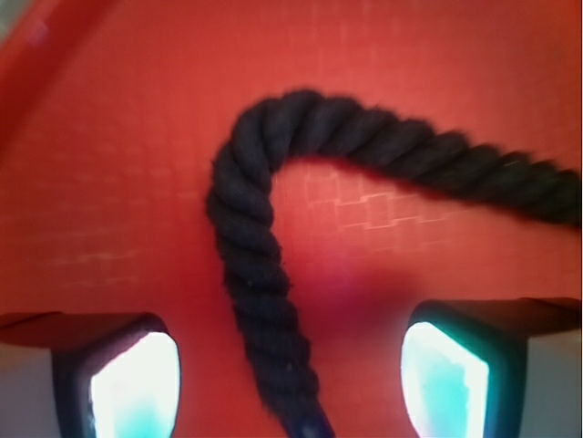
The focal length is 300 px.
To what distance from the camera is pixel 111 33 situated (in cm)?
9.2

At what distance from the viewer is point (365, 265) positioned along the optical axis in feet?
0.31

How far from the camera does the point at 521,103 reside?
9.4 cm

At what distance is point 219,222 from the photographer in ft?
0.26

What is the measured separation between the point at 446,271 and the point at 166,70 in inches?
4.34

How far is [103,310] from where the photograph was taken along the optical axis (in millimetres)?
95

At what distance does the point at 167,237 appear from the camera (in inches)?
3.70

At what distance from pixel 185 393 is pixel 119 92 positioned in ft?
0.33

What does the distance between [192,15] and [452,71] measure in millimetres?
86

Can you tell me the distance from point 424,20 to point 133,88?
9.7 centimetres

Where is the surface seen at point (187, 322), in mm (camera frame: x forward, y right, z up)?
(95, -29, -32)

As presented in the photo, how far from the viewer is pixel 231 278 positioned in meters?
0.08

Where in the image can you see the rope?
(259, 274)

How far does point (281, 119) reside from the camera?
0.08 metres

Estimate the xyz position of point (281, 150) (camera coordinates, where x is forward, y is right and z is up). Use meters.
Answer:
(0.079, 0.001, 0.019)
